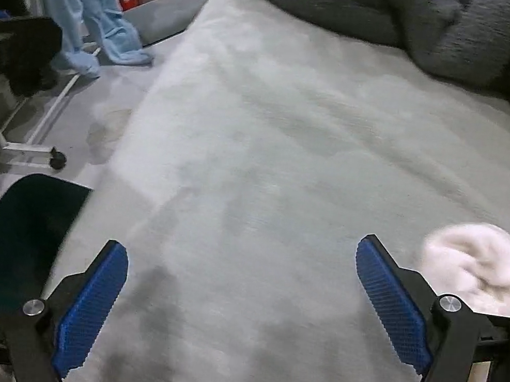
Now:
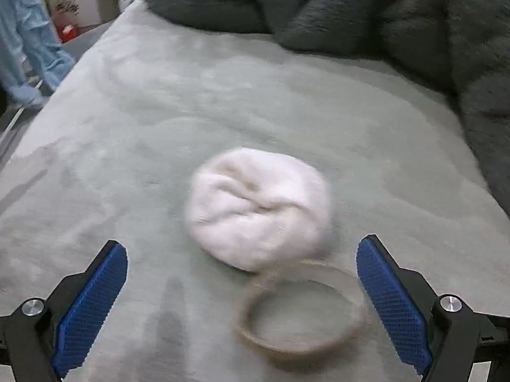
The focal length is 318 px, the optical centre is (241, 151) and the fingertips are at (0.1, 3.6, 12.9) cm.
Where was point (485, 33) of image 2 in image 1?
out of view
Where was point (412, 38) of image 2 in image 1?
out of view
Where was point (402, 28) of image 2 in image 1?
out of view
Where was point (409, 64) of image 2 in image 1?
out of view
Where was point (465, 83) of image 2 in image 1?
out of view
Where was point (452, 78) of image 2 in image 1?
out of view
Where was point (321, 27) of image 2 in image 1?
[466, 59]
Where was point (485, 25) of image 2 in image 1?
out of view
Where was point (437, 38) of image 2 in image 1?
out of view
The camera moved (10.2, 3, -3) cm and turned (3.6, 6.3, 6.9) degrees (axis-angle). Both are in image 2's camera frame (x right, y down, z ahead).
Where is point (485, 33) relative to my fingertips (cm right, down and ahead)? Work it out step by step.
Match in image 1: out of view, so can't triangulate
Estimated depth: about 17.8 cm
Right of the camera: about 18.8 cm
Down from the camera: about -9.1 cm
From the fingertips = (right, down, depth) - fingertips = (18.8, -9.1, 17.8) - (0.1, 3.6, 12.9) = (18.7, -12.7, 4.9) cm
Between the fingers? no
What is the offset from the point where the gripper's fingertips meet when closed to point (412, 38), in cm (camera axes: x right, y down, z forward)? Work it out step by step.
Match in image 1: out of view, so can't triangulate
Estimated depth: about 25.7 cm
Right of the camera: about 16.3 cm
Down from the camera: about -10.8 cm
From the fingertips = (right, down, depth) - fingertips = (16.3, -10.8, 25.7) - (0.1, 3.6, 12.9) = (16.2, -14.4, 12.8) cm
Between the fingers? no
